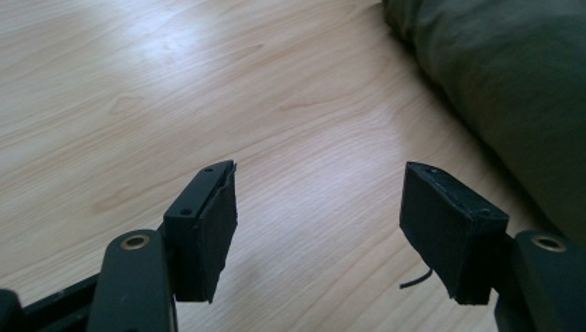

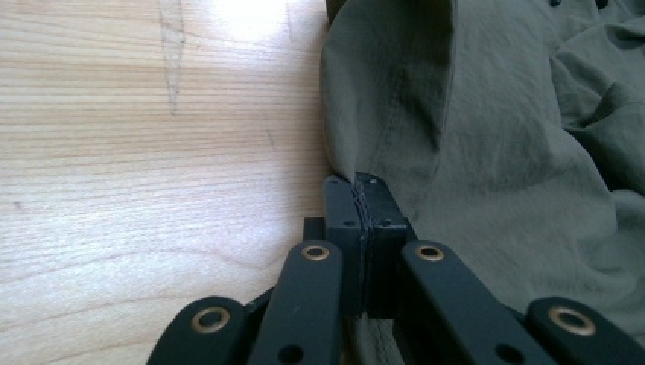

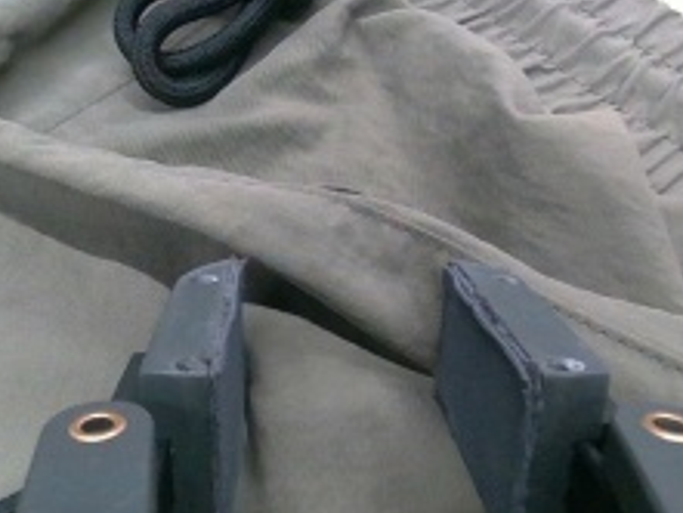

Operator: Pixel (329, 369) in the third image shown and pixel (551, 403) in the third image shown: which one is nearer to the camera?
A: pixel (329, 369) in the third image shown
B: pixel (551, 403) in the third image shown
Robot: B
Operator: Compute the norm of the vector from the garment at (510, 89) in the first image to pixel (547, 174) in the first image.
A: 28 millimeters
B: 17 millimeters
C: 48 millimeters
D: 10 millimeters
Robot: C
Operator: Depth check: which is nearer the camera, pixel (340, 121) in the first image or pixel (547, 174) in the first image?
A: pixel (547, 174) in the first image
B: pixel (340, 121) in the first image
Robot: A
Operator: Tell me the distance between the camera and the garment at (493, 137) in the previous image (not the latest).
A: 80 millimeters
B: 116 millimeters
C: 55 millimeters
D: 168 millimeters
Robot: D
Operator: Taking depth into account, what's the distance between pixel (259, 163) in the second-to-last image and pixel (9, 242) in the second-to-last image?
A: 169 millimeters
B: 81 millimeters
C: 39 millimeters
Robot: B
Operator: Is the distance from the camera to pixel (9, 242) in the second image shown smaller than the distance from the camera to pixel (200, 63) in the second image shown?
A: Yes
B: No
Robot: A
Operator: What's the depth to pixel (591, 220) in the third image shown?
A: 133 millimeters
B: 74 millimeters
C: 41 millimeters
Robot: A
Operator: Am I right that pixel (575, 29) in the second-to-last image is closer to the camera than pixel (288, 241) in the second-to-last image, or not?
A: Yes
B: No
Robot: B
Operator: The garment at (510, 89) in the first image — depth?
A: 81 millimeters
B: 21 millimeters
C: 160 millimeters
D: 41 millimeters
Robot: C
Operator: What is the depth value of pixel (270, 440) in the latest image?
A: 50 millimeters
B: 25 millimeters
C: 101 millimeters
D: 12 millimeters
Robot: C
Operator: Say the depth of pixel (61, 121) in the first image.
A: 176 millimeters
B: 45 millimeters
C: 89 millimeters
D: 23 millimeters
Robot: A
